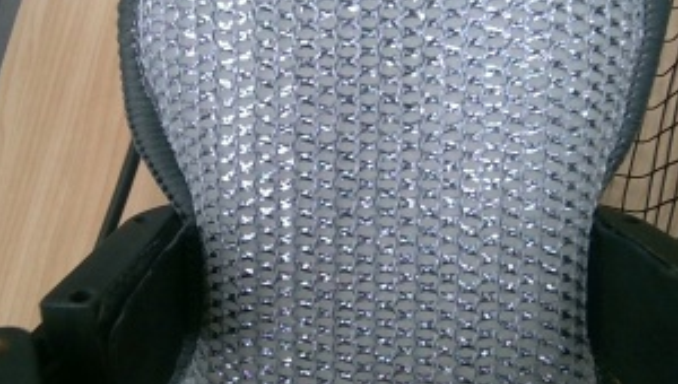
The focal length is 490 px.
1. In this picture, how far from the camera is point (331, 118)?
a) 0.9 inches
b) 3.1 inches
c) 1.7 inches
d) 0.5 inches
b)
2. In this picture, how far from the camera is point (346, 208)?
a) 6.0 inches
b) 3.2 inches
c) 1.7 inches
b)
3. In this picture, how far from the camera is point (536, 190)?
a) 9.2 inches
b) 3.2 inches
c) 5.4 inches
b)
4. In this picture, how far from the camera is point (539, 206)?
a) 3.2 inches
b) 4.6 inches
a)
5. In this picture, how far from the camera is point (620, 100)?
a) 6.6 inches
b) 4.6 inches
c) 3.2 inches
c)
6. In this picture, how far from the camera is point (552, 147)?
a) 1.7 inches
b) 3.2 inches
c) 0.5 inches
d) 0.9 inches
b)
